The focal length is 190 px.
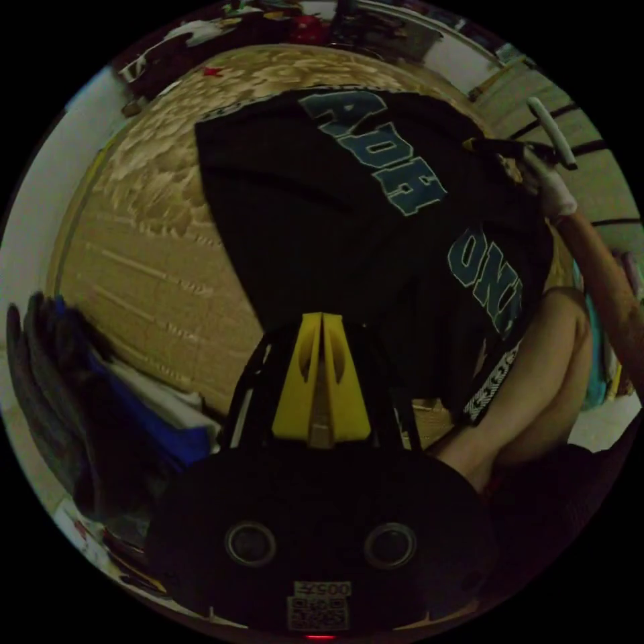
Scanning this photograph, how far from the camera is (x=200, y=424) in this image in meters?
0.227

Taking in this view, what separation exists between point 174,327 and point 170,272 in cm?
9.7

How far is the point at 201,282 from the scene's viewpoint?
0.883 ft

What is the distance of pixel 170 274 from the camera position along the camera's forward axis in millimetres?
258

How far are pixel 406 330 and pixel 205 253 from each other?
363 mm

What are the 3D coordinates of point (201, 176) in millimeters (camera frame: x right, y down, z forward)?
(-230, -284, 238)

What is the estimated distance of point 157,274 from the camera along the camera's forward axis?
25.4 cm

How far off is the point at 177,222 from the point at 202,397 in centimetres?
32.1

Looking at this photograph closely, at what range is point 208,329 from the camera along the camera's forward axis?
0.914ft

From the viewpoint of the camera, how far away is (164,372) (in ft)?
0.893

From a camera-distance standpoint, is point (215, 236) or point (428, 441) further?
point (428, 441)

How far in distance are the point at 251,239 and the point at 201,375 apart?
24.4cm

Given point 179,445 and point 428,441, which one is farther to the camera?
point 428,441

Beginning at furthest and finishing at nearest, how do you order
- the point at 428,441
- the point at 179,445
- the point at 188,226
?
the point at 428,441 > the point at 188,226 > the point at 179,445

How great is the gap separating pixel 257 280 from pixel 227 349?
0.399ft

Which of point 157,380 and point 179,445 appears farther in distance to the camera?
point 157,380

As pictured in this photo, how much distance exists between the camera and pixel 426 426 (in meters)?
0.361

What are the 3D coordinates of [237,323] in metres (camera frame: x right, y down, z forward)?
(-0.139, -0.009, 0.285)

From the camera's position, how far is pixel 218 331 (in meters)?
0.281

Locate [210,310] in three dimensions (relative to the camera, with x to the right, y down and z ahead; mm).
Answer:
(-186, -31, 276)

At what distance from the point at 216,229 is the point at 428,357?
0.437 m

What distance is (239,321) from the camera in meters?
0.285

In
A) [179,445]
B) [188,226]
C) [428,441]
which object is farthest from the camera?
[428,441]
